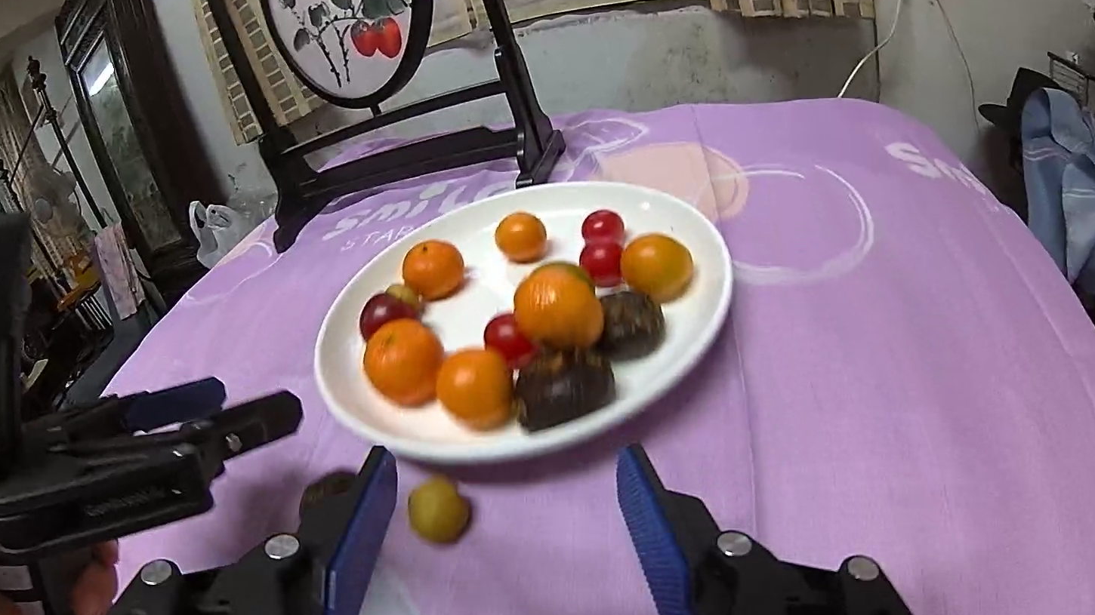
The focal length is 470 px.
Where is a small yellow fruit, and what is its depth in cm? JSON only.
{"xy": [439, 508], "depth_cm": 18.5}
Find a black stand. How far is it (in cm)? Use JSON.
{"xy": [416, 155], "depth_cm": 49.6}
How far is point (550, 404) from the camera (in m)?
0.196
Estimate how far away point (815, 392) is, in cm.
18.1
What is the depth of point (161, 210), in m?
1.297
